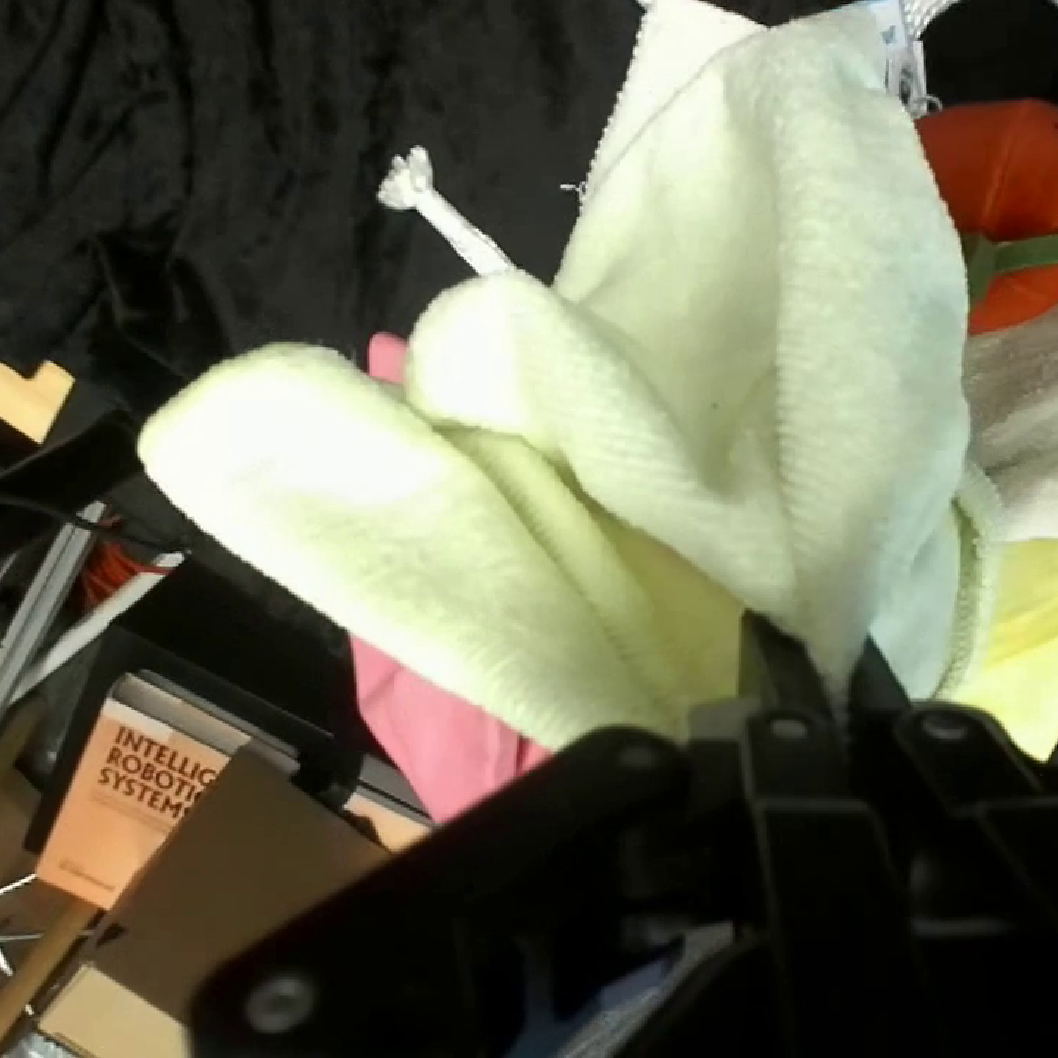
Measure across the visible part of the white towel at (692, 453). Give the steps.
True size ≈ 10.4 cm
Edge pixels: (385, 650), (962, 282)
Size in the image = √((962 − 385)² + (650 − 282)²) = 684 px
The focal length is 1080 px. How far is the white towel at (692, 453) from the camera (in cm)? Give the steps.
Depth = focal length × true size / size in the image = 1080 × 10.4 / 684 = 16.4 cm
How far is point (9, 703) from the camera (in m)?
1.50
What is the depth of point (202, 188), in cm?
45.1
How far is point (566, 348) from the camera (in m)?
0.17
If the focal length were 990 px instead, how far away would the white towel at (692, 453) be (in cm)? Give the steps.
Depth = focal length × true size / size in the image = 990 × 10.4 / 684 = 15.1 cm
